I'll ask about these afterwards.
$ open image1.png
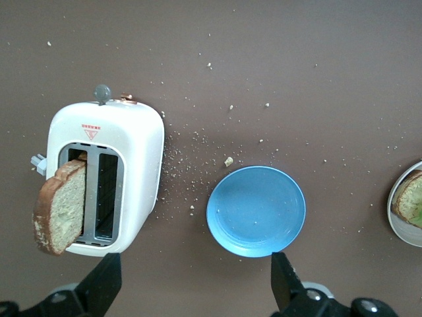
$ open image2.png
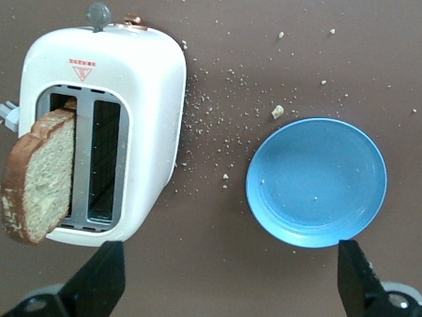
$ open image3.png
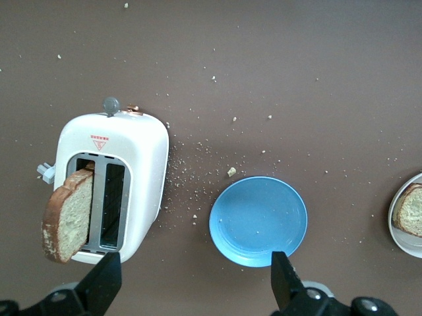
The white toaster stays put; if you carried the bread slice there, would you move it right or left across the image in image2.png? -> right
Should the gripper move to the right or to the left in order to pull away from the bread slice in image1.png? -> right
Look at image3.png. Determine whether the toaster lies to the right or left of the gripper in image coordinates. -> left
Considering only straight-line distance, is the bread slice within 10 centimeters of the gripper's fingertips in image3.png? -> no
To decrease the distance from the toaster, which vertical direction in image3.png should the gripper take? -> up
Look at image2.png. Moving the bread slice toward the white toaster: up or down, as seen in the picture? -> up
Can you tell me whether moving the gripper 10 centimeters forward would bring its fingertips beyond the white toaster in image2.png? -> no
